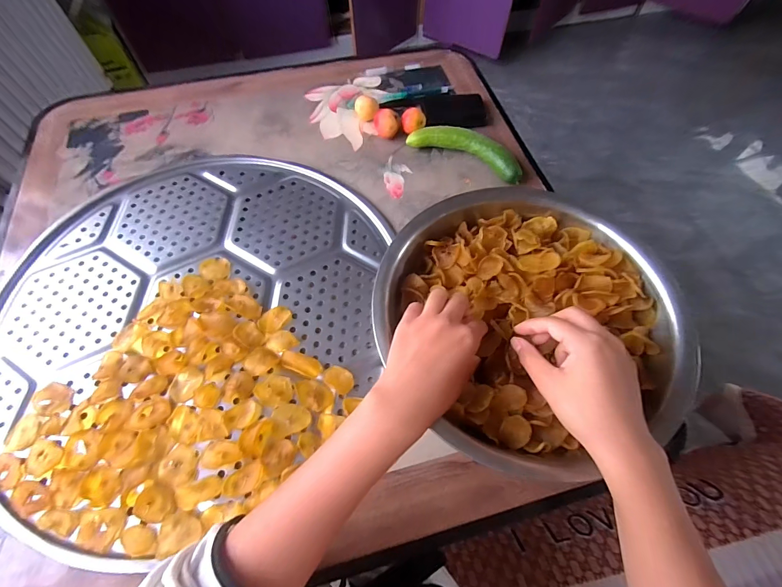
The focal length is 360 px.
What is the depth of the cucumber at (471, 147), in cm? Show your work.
Edge pixels: (411, 133), (522, 174)
True size ≈ 18.8 cm
Size in pixels = sqrt((522 - 411)^2 + (174 - 133)^2) = 118 px
Distance = focal length * true size / size in pixels = 360 * 18.8 / 118 = 57.4 cm
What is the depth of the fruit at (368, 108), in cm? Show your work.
Edge pixels: (365, 94), (365, 122)
True size ≈ 4.6 cm
Size in pixels = 122 - 94 = 28 px
Distance = focal length * true size / size in pixels = 360 * 4.6 / 28 = 59.1 cm
